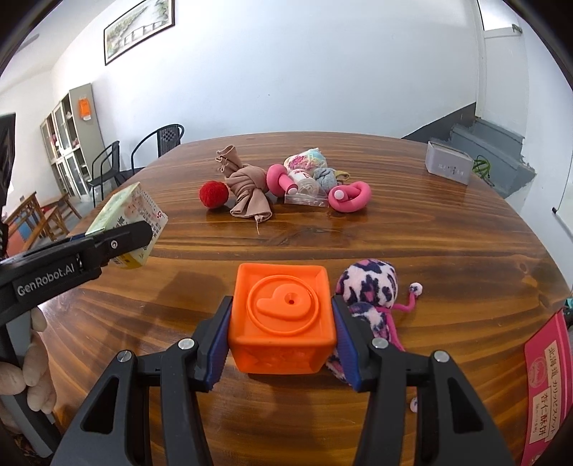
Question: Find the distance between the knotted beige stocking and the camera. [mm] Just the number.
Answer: 282

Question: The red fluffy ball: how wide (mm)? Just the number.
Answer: 42

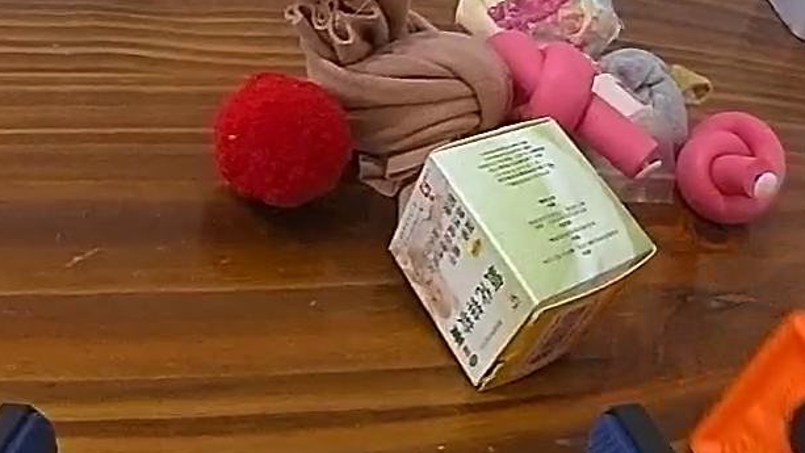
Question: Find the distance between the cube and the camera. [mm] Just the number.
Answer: 175

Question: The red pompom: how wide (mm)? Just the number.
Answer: 42

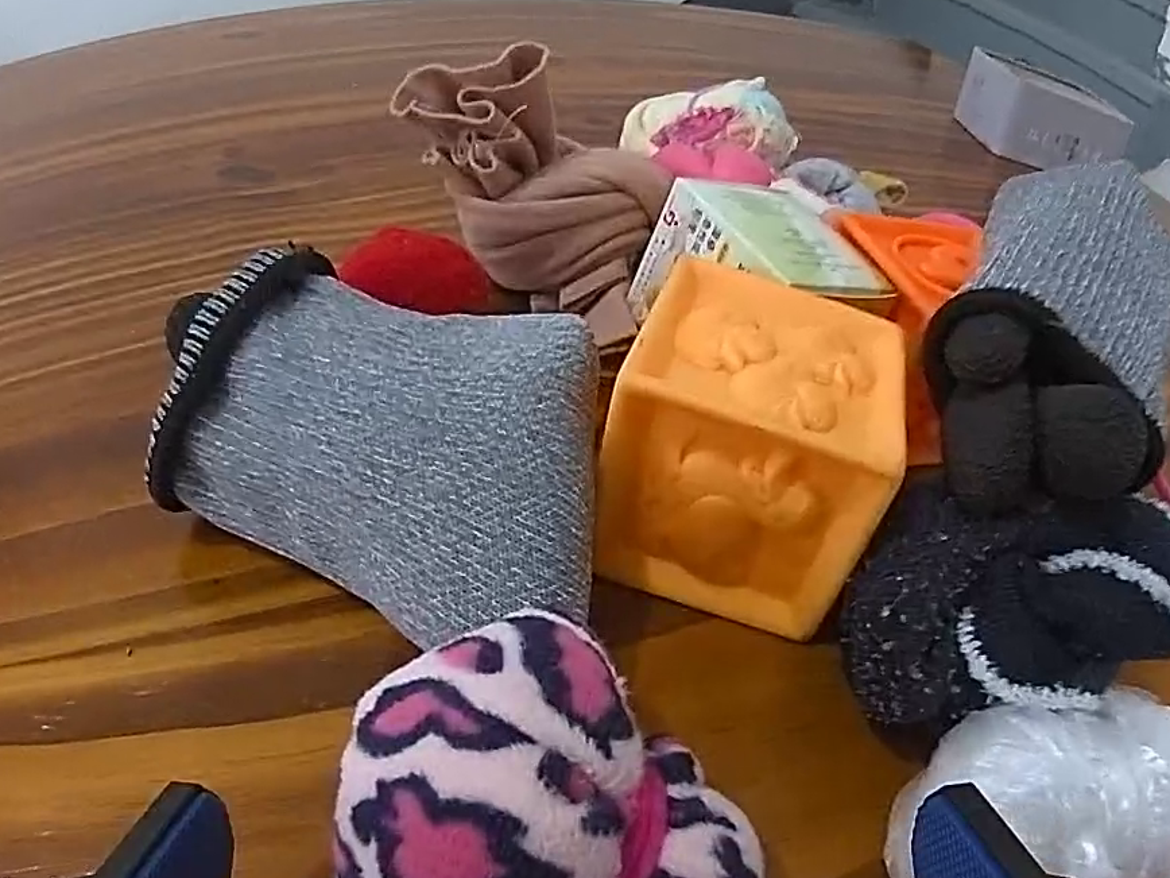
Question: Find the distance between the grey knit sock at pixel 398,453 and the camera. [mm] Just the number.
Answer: 147

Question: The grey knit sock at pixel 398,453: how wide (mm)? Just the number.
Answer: 59

